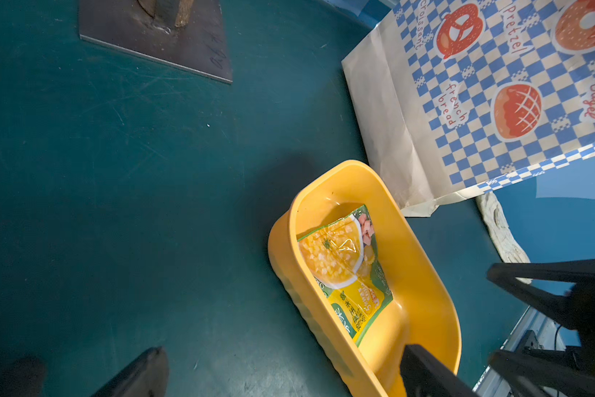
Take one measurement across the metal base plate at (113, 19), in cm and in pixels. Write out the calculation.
True size ≈ 14.4 cm
Opposite edges: (78, 25), (224, 31)
Apparent size = √((224 − 78)² + (31 − 25)²) = 146 px
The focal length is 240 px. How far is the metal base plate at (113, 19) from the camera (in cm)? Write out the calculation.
Distance from the camera = focal length × true size / apparent size = 240 × 14.4 / 146 = 23.7 cm
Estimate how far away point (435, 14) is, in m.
0.319
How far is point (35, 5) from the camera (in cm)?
19.8
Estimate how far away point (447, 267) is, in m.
0.431
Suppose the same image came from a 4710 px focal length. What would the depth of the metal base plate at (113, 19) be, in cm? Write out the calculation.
Distance from the camera = focal length × true size / apparent size = 4710 × 14.4 / 146 = 464.5 cm
